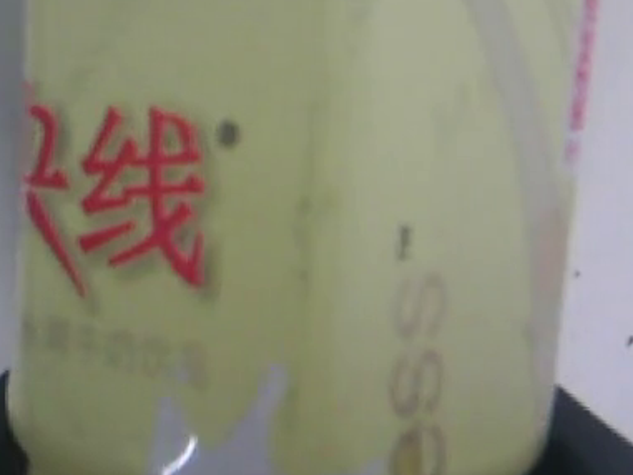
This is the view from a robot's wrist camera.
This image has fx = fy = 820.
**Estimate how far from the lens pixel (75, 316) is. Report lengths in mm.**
Approx. 78 millimeters.

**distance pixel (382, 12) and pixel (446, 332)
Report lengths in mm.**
Approx. 32 millimeters.

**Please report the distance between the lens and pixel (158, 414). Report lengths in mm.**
Approx. 77 millimeters.

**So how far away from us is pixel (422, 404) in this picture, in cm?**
Approx. 8 centimeters.

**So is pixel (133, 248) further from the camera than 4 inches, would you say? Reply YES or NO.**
NO.

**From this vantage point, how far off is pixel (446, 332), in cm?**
Approx. 8 centimeters.

